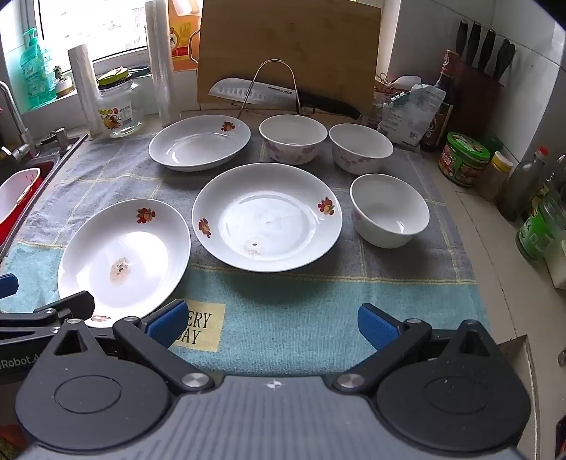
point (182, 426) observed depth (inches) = 1.6
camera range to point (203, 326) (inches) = 10.0
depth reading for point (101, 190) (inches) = 14.7
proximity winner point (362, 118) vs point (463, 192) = point (463, 192)
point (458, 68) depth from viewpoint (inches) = 13.7
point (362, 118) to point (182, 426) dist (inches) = 23.7
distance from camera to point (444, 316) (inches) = 10.4
